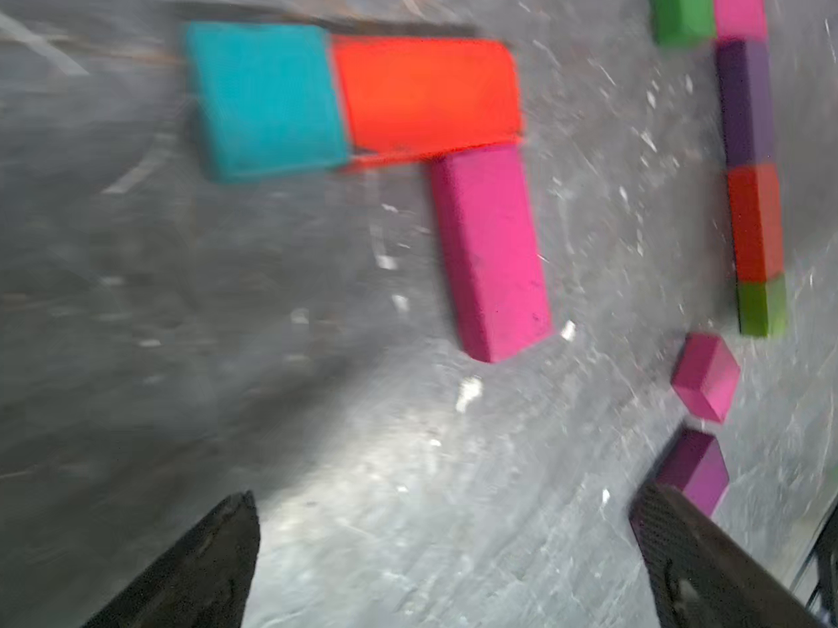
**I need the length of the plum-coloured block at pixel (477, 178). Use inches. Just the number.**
2.4

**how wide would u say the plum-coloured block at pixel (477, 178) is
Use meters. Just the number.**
0.031

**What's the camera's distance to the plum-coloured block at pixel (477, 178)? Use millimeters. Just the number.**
135

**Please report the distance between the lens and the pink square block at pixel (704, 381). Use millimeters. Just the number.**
213

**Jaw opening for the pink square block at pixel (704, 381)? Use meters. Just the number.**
0.032

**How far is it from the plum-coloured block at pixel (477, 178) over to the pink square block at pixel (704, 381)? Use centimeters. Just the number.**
15.6

